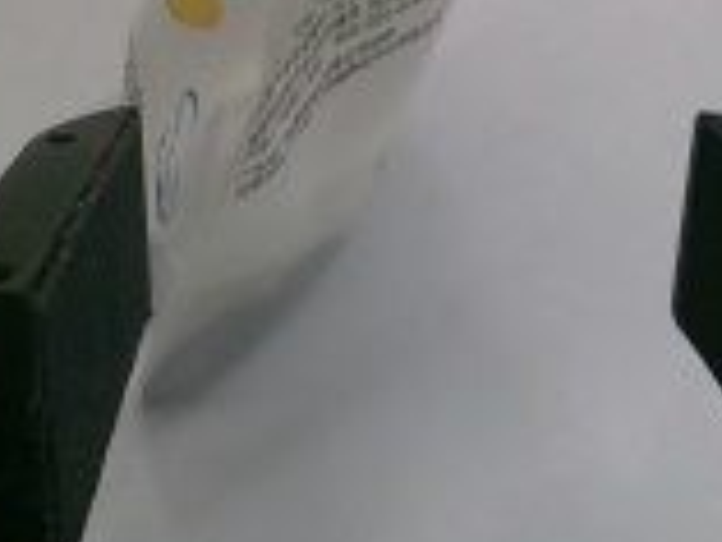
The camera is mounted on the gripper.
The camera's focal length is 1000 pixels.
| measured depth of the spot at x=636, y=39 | 9 in |
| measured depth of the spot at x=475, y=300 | 7 in |
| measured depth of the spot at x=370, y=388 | 7 in |
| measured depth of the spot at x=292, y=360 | 7 in |
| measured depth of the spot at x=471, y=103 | 8 in |
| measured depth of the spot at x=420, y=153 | 8 in |
